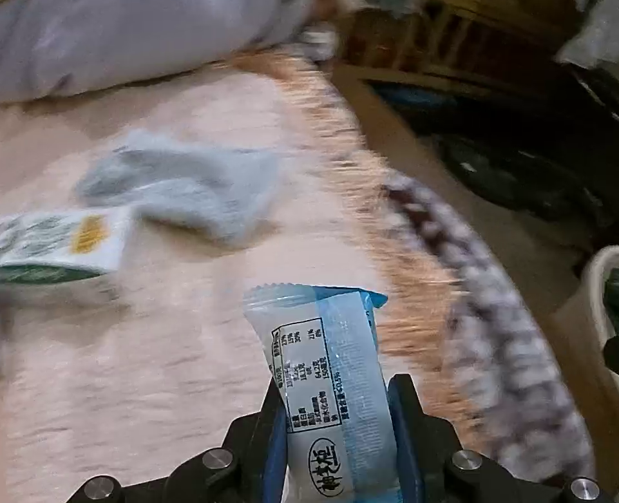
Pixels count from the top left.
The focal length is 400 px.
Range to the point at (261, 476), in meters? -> 0.072 m
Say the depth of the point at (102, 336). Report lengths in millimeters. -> 196 mm
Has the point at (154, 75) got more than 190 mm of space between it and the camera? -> yes
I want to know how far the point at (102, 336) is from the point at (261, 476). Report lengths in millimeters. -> 163 mm
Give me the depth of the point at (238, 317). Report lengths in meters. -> 0.209 m
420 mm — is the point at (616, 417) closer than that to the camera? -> yes
